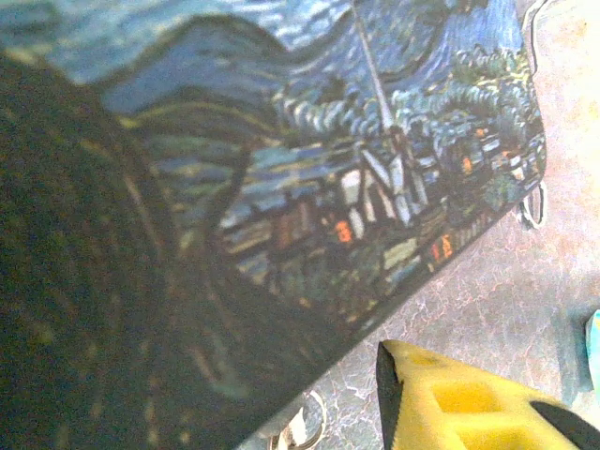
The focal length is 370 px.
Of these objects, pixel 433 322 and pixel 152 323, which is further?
pixel 433 322

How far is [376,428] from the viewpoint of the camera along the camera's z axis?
152 millimetres

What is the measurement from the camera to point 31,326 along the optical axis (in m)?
0.03

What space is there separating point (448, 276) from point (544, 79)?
0.972 ft

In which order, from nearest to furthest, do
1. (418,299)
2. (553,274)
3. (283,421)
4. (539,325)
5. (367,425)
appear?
1. (283,421)
2. (367,425)
3. (418,299)
4. (539,325)
5. (553,274)

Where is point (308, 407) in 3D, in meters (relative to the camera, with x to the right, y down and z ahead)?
(0.005, 0.065, 0.131)

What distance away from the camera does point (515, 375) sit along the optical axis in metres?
0.24

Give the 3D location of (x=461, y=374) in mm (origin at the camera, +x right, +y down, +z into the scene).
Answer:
(33, 29, 72)

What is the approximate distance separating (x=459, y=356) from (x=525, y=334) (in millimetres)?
97

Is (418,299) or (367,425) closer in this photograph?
(367,425)

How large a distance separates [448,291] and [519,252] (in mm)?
112

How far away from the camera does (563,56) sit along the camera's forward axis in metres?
0.43

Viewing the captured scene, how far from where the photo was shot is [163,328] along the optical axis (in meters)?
0.04

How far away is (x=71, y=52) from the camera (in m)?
0.03

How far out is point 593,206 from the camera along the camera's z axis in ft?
1.44

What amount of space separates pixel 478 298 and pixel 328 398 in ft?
0.43

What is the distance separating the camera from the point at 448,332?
196 millimetres
